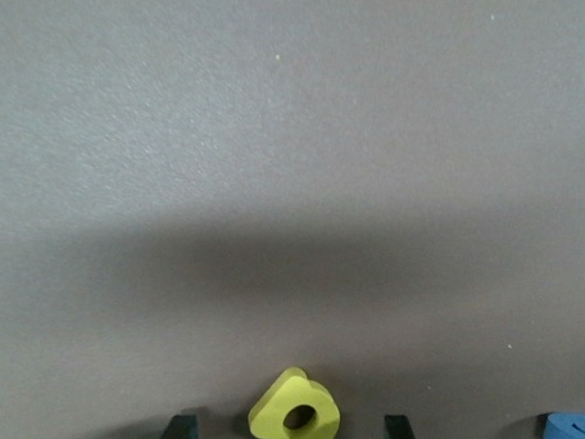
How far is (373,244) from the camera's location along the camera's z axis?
0.531 feet

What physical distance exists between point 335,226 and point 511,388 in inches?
3.45

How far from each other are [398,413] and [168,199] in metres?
0.105

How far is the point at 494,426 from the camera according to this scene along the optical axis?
17.0 centimetres

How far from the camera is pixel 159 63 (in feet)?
0.496

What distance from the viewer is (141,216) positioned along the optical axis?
0.153m

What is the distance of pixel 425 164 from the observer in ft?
0.533

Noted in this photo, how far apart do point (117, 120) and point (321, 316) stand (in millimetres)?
86

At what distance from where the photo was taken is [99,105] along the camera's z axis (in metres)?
0.150

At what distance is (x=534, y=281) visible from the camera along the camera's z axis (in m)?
0.169

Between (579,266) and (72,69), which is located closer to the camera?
(72,69)

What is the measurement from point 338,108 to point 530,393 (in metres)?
0.122

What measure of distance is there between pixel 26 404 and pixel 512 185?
17.1cm

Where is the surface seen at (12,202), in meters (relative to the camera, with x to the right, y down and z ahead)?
(-0.081, -0.005, 0.148)

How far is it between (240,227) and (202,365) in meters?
0.045

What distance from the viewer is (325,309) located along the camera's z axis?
0.528 feet

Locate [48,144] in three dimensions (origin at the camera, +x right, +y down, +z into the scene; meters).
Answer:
(-0.070, -0.021, 0.149)

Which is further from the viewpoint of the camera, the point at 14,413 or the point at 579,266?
the point at 579,266

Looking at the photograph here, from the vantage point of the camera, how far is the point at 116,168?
0.151 metres

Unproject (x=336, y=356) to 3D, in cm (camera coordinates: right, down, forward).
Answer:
(1.5, 4.5, 16.2)

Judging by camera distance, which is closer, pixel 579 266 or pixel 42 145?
pixel 42 145
